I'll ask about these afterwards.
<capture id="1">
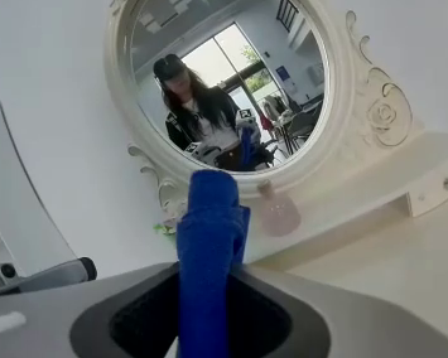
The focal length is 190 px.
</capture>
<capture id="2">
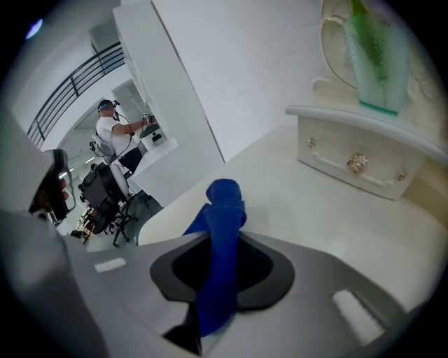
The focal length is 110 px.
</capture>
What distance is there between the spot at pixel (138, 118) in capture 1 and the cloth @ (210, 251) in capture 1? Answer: Looks like 0.423 m.
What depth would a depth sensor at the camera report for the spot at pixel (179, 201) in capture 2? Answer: The camera is 0.205 m from the spot at pixel (179, 201) in capture 2.
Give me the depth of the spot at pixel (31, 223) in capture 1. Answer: It's roughly 0.595 m from the lens.
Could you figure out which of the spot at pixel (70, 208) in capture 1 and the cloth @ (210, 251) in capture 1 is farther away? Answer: The spot at pixel (70, 208) in capture 1 is the more distant one.
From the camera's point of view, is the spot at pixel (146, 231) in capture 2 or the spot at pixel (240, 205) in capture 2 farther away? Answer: My answer is the spot at pixel (146, 231) in capture 2.
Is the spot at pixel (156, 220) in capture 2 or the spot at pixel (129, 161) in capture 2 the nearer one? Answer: The spot at pixel (156, 220) in capture 2 is the nearer one.
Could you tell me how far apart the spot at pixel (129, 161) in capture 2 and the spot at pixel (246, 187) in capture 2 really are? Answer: About 2.461 m apart.
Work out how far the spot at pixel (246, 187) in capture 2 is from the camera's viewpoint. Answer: 0.166 m or so.
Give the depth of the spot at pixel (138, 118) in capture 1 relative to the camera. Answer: Estimated at 0.415 m.
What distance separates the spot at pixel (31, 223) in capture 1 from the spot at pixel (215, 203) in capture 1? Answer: It's about 0.996 m.
